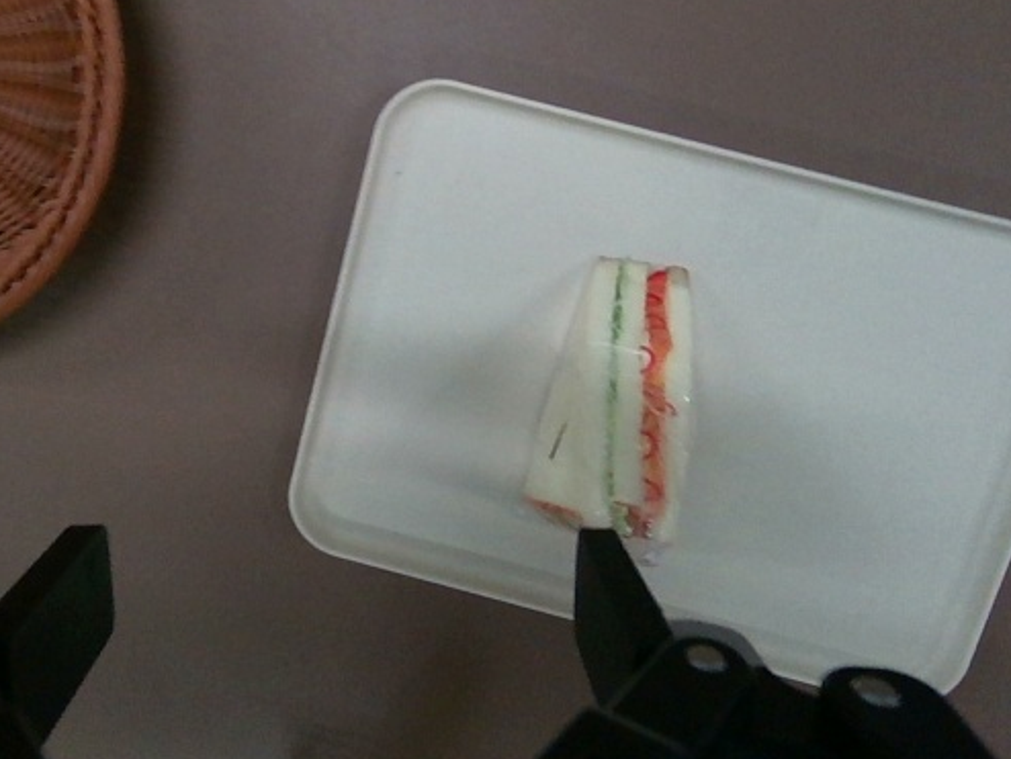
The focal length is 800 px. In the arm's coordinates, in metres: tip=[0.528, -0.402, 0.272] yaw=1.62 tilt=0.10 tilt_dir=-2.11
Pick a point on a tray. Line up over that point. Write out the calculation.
Tray: at (878, 328)
Spot straight below the gripper: (426, 326)
Gap right in the image ≈ 0.235 m
Gap up in the image ≈ 0.000 m
Image right, in the arm's axes = (cos(yaw), sin(yaw)) = (cos(1.62), sin(1.62)) = (-0.049, 0.999)
Image up, in the arm's axes = (-sin(yaw), cos(yaw)) = (-0.999, -0.049)
Move = gap right × image right + gap up × image up = 0.235 × (-0.049, 0.999) + 0.000 × (-0.999, -0.049) = (-0.012, 0.235) m
New position = tip + move = (0.528, -0.402) + (-0.012, 0.235) = (0.516, -0.167) m
Length of the move = √((-0.012)² + 0.235²) = 0.235 m
Lined up already (within 0.02 m)? 0.235 ≥ 0.02, so no
